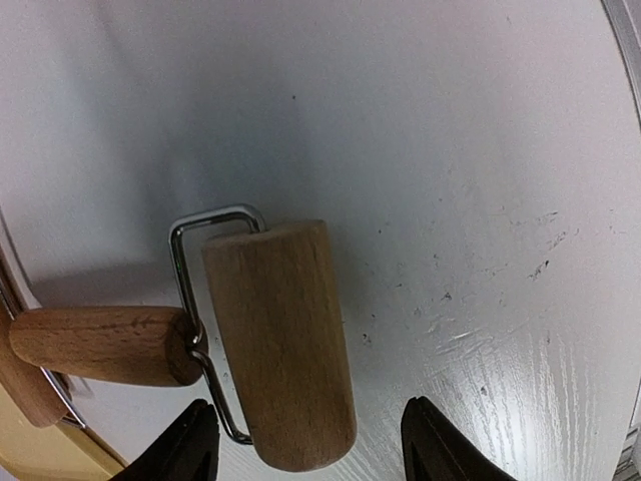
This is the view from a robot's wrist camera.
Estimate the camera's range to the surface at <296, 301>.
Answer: 7.4 centimetres
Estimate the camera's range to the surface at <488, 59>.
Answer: 7.2 centimetres
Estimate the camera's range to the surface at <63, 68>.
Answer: 8.2 centimetres
